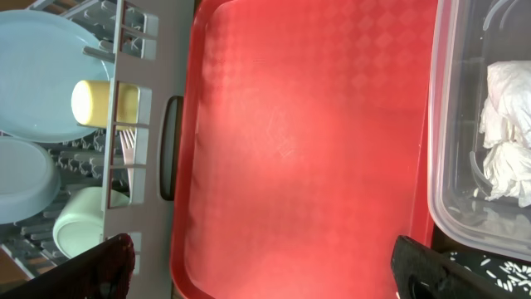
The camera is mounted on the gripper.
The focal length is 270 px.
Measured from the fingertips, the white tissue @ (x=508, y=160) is 17.4 cm away.
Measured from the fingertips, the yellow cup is 32.7 cm away.
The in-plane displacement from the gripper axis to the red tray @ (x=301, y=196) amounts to 3.9 cm to the right and 8.9 cm down.
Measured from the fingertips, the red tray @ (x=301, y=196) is 18.8 cm away.
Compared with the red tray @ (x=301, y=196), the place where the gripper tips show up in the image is lower.
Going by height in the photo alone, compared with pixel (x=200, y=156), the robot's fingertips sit lower.
